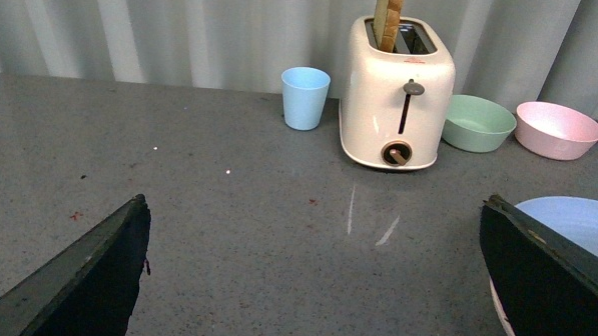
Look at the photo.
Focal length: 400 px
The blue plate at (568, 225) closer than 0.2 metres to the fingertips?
No
